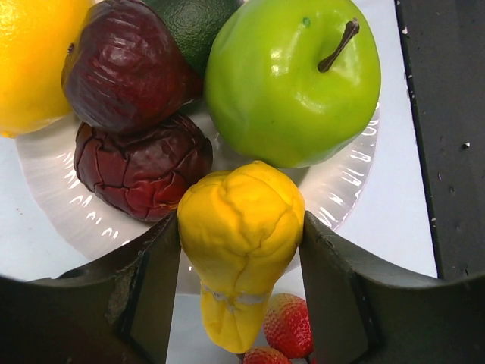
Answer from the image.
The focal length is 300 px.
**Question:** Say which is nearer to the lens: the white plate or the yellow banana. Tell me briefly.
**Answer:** The yellow banana.

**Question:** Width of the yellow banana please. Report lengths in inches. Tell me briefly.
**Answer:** I'd estimate 1.9 inches.

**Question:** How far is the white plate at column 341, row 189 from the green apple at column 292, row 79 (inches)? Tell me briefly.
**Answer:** Best guess: 3.2 inches.

